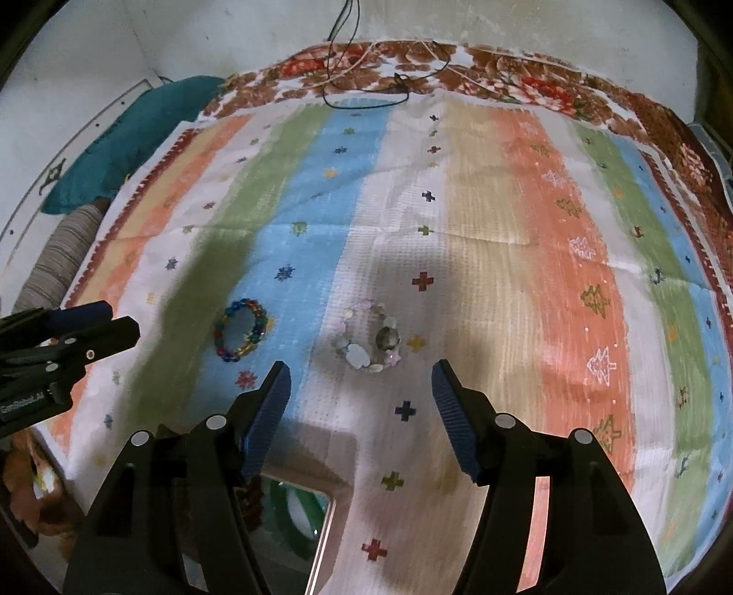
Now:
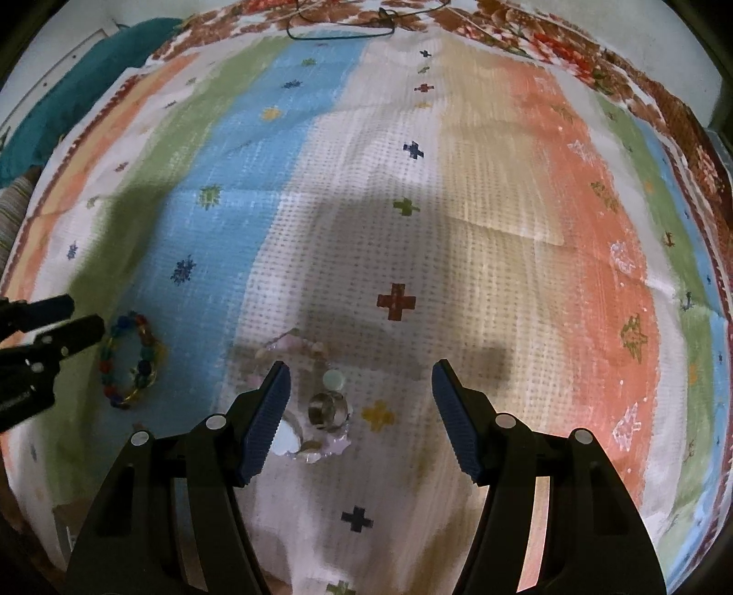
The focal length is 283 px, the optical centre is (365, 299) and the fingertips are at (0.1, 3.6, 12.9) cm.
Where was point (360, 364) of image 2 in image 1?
[404, 315]
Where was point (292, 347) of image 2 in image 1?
[365, 308]
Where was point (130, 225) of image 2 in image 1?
[230, 246]
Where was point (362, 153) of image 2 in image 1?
[397, 200]
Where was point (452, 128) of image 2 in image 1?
[453, 178]
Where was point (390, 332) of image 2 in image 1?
[420, 297]
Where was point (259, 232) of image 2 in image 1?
[338, 249]
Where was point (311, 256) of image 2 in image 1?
[372, 260]
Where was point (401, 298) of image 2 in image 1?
[425, 279]
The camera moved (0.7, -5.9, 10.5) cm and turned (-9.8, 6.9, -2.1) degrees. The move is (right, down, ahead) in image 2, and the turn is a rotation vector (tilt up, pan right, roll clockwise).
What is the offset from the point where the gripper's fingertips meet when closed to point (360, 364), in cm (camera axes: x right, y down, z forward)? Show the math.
Same point in image 1: (404, 315)
Lens distortion: small
Corrected for the turn = (404, 315) rotated by (9.8, -6.9, 2.1) degrees = (370, 267)
Shift in y = 267 − 364 = -97 px
Pixels from centre = 267 − 299 = -32 px
Depth = (focal length × move down − pixels from centre × move ahead) ÷ shift = (283 × (-5.9) − (-32) × 10.5) ÷ (-97) = (-1669.7 − (-336)) ÷ (-97) = -1333.7 ÷ (-97) = 13.7 cm
Right of the camera = (x − centre x) × depth ÷ focal length = (360 − 365) × 13.7 ÷ 283 = -0.2 cm
Down from the camera = (y − centre y) × depth ÷ focal length = (364 − 299) × 13.7 ÷ 283 = 3.1 cm
Offset = (right, down, depth) − fingertips = (-0.2, 3.1, 13.7) − (0.1, 3.6, 12.9) = (-0.3, -0.5, 0.8) cm
Between the fingers? maybe
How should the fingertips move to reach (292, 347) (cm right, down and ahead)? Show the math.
Same point in image 1: (365, 308)
Lens distortion: small
Corrected for the turn = (365, 308) rotated by (9.8, -6.9, 2.1) degrees = (331, 259)
Shift in y = 259 − 347 = -88 px
Pixels from centre = 259 − 299 = -40 px
Depth = (focal length × move down − pixels from centre × move ahead) ÷ shift = (283 × (-5.9) − (-40) × 10.5) ÷ (-88) = (-1669.7 − (-420)) ÷ (-88) = -1249.7 ÷ (-88) = 14.2 cm
Right of the camera ≈ -3.8 cm
Down from the camera ≈ 2.5 cm
Offset = (right, down, depth) − fingertips = (-3.8, 2.5, 14.2) − (0.1, 3.6, 12.9) = (-3.9, -1.1, 1.3) cm
Between the fingers? no
